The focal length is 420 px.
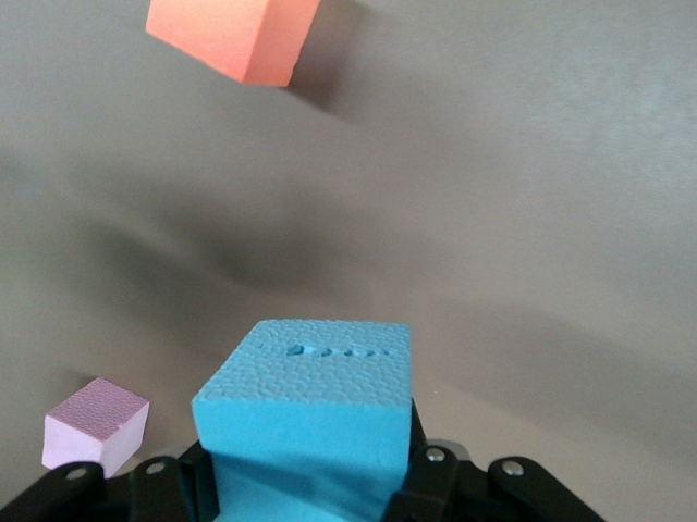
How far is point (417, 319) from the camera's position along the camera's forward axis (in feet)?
0.978

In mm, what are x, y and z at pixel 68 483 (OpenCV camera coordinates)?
(-69, 54, 101)

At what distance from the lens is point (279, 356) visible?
0.428 ft

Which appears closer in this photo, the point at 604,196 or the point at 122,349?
the point at 604,196

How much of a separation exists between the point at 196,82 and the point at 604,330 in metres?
0.311

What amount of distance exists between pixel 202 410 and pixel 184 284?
9.98 inches

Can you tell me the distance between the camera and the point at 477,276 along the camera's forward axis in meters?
0.276

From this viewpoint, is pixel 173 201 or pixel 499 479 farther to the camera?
pixel 173 201

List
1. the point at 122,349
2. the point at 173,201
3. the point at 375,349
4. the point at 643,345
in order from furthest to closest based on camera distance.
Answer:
the point at 122,349 → the point at 173,201 → the point at 643,345 → the point at 375,349

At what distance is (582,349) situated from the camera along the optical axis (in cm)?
27.4

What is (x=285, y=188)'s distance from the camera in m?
0.289

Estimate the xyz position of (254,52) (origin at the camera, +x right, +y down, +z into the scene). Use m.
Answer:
(-0.048, -0.103, 0.206)

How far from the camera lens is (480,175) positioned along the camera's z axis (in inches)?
9.95

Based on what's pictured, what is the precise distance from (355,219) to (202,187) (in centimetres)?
11.7

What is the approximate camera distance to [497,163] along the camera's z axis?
0.248 m

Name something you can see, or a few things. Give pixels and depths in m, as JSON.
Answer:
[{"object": "blue block", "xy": [310, 418], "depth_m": 0.107}]

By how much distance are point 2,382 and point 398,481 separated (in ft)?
1.778

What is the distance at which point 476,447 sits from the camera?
0.325 metres
